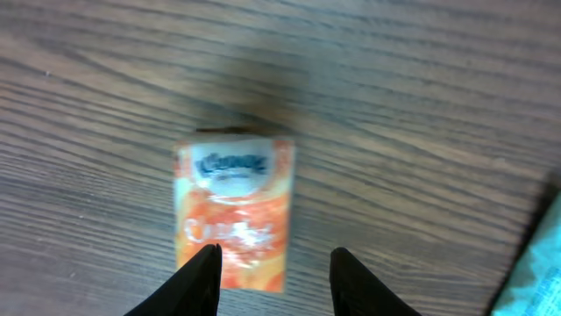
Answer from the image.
> Where does the orange packet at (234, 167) sit relative to the end effector, in its frame, along all three axes?
Approximately 0.7 inches to the left, 0.7 inches up and 1.4 inches forward.
